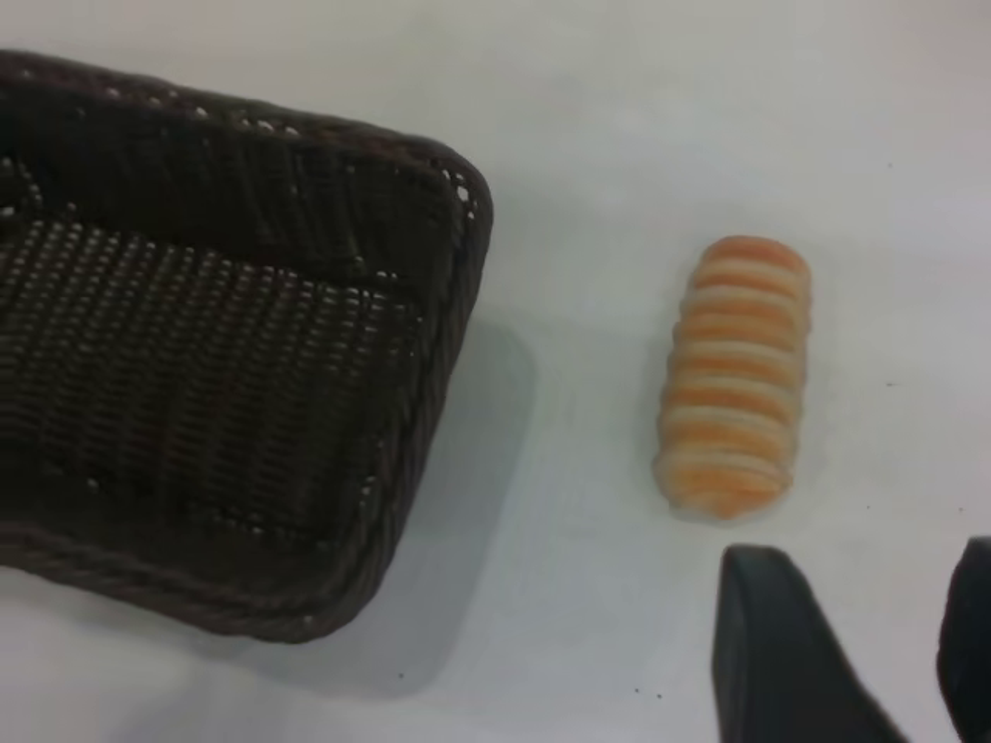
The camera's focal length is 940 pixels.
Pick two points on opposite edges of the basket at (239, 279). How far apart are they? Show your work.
True size ~ 22.7 cm
Edges: (146, 606), (253, 102)
Apparent size = sqrt((253 - 146)**2 + (606 - 102)**2) = 515 px
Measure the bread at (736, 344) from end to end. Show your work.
True size ~ 14.2 cm
Edges: (717, 516), (749, 237)
Apparent size = sqrt((749 - 717)**2 + (516 - 237)**2) = 281 px
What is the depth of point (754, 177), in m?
0.53
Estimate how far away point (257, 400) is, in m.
0.49
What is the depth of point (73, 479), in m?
0.48
